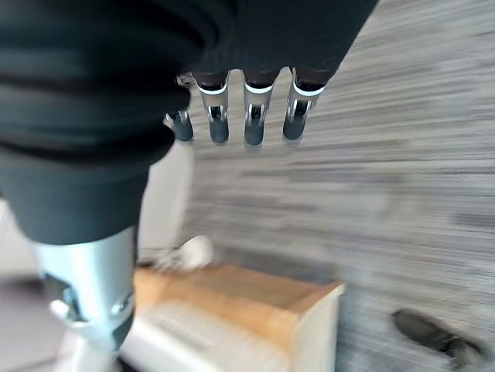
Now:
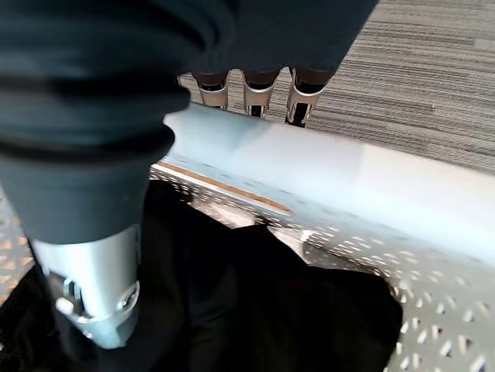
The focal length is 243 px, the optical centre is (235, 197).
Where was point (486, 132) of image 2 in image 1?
[458, 151]
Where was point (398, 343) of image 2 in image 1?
out of view
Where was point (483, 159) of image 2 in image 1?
[459, 178]
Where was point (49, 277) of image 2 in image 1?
on the gripper
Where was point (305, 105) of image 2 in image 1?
on the gripper
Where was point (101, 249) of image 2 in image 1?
on the gripper
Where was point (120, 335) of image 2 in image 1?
on the gripper
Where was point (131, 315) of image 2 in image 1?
on the gripper
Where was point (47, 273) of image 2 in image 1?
on the gripper
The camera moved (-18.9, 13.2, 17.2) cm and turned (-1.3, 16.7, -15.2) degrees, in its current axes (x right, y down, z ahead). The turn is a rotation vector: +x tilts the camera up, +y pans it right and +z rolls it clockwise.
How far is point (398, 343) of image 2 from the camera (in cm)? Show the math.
In image 1: out of view, so can't triangulate
Depth by eye ≈ 15.8 cm
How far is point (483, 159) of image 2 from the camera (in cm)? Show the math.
In image 1: (459, 178)
Lens distortion: small
With the camera's turn undone = (459, 178) rotated by (1.3, -16.7, 15.2) degrees = (352, 217)
Shift in x = 352 - 483 = -131 px
Pixels from centre = 352 - 235 = 117 px
Depth = (focal length * move right - pixels from centre * move ahead) / shift = (243 * (-18.9) - 117 * 17.2) / (-131) = (-4592.7 - 2012.4) / (-131) = -6605.1 / (-131) = 50.4 cm
